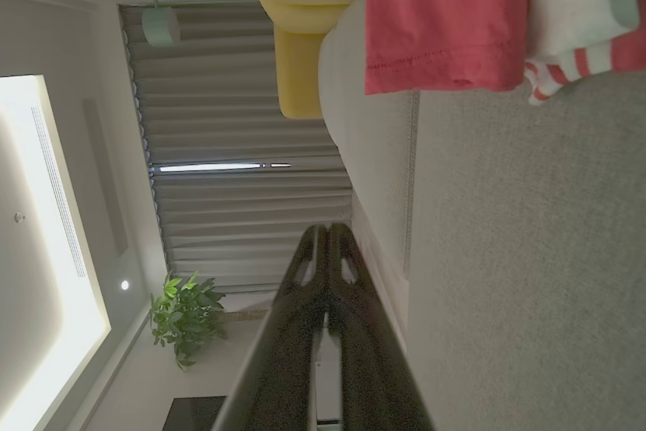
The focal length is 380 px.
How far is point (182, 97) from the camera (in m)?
3.49
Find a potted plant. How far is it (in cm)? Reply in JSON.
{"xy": [186, 307], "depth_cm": 332.7}
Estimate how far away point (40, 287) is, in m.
2.64
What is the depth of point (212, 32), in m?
3.32
